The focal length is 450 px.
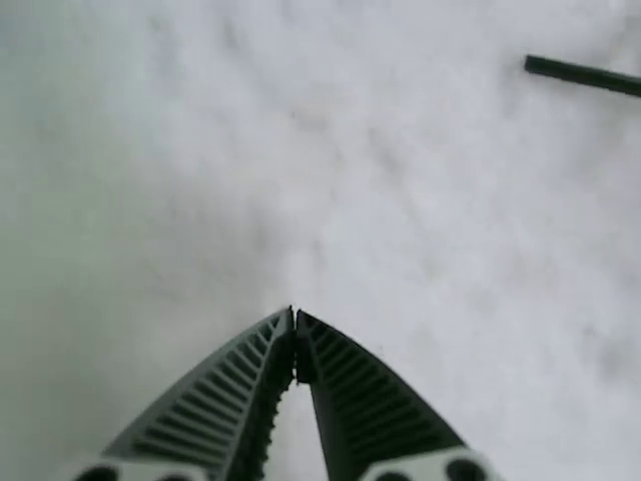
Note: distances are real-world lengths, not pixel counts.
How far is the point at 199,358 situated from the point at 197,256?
0.035m

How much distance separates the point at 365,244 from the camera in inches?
5.38

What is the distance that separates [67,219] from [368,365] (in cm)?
10.6

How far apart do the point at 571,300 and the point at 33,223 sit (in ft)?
0.553

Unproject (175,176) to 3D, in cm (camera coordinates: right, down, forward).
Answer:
(-4.4, -2.0, 13.8)

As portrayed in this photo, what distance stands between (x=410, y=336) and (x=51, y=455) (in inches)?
5.43

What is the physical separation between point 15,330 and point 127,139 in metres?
0.079

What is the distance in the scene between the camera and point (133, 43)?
0.428 ft

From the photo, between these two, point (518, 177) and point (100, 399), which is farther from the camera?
point (100, 399)

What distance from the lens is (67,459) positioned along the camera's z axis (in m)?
0.165

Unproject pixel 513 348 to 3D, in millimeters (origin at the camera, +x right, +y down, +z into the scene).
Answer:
(59, 33, 139)

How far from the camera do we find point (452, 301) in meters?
0.138

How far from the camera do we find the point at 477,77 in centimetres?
12.3

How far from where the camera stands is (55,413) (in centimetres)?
16.1

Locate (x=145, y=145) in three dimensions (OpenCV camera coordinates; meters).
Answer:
(-0.053, -0.029, 0.137)

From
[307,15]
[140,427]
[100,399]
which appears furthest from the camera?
[100,399]

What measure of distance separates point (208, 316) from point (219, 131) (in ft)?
0.192

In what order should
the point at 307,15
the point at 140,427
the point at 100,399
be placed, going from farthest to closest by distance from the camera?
the point at 100,399
the point at 307,15
the point at 140,427

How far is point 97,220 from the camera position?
0.144m

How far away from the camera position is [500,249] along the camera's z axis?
133mm

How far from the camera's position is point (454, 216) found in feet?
0.434

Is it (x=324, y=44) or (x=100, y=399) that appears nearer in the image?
(x=324, y=44)

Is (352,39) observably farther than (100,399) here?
No
